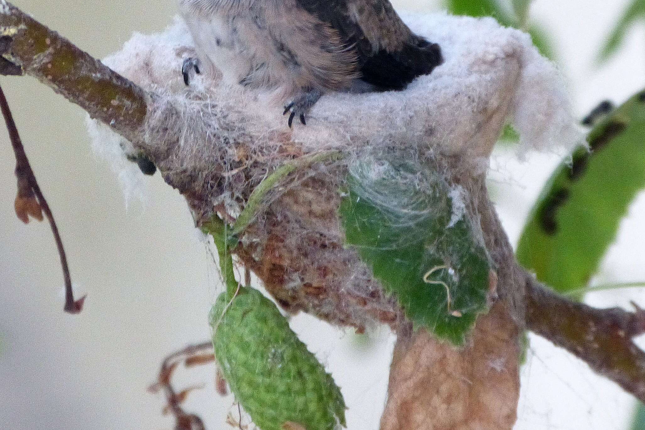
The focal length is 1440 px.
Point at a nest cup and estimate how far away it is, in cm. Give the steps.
Location: (346, 125)
Endpoints: (121, 179), (571, 118)
Size in the image = sqrt((571 - 121)^2 + (179 - 118)^2) = 454 px
Actual size ≈ 5.6 cm
Distance from the camera = focal length * actual size / size in the image = 1440 * 5.6 / 454 = 17.8 cm
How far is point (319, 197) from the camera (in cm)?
17.4
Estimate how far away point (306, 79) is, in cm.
18.7
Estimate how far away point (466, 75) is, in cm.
18.6
